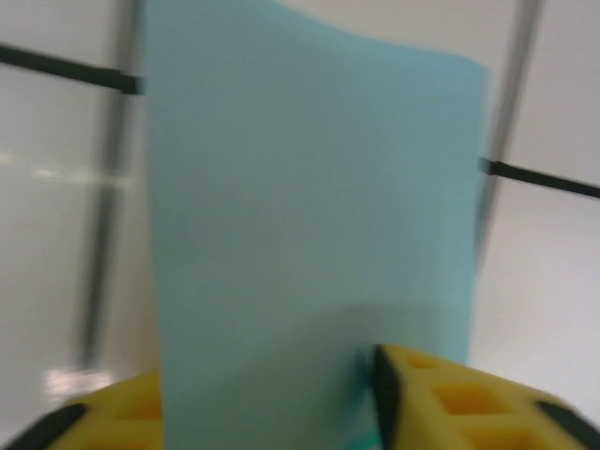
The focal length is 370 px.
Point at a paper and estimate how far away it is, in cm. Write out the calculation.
Location: (309, 216)
Opposite edges: (151, 225), (473, 225)
Span in the image = 473 - 151 = 322 px
Actual span ≈ 8.8 cm
Distance from the camera = focal length × actual span / span in the image = 370 × 8.8 / 322 = 10.1 cm
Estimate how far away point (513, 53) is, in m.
0.10
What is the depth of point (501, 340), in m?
0.12
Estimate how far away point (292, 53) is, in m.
0.09
